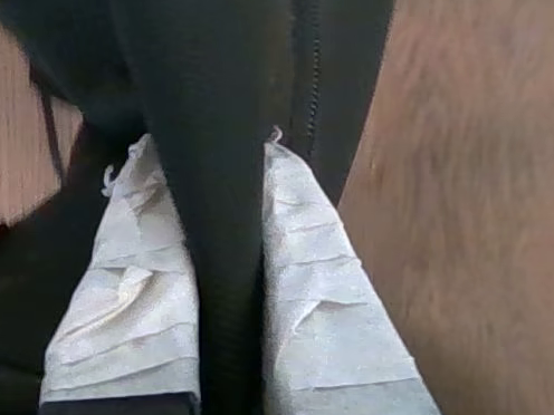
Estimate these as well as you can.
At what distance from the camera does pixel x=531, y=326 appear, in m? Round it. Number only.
0.88
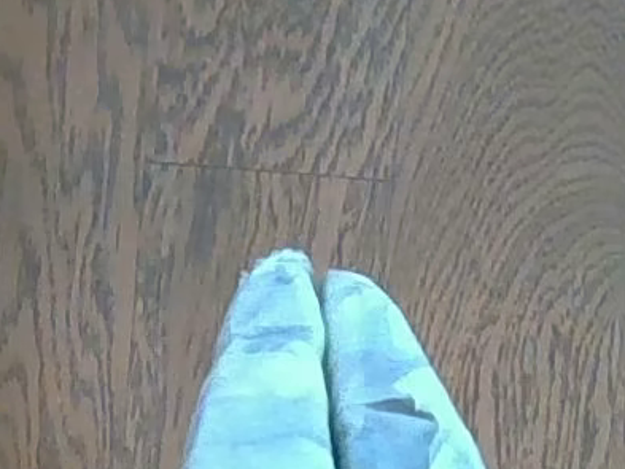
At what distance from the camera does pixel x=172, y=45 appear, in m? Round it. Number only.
0.56
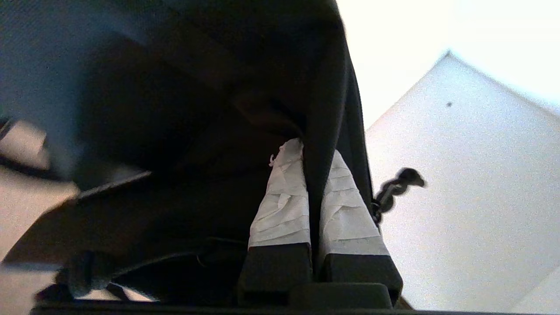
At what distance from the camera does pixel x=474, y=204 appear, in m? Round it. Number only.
0.61
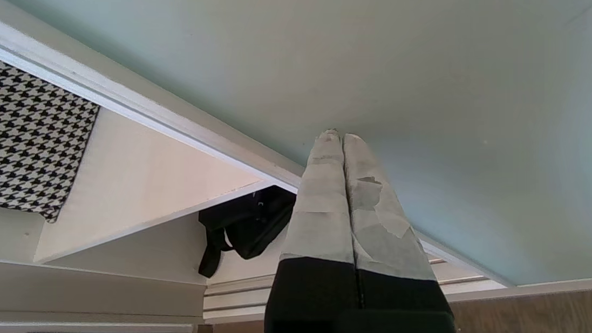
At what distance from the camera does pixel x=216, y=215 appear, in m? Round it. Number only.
1.02
